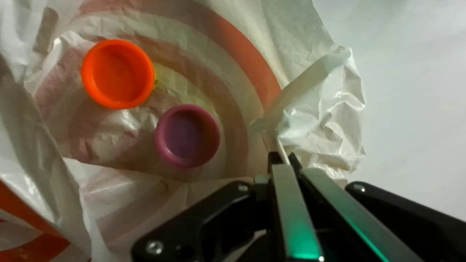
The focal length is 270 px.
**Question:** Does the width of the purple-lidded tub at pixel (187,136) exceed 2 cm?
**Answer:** yes

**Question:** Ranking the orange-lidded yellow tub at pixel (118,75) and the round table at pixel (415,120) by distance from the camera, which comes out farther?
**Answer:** the round table

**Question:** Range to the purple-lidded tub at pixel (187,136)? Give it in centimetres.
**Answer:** 21.7 cm

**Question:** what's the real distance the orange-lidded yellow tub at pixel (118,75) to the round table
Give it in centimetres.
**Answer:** 28.8 cm

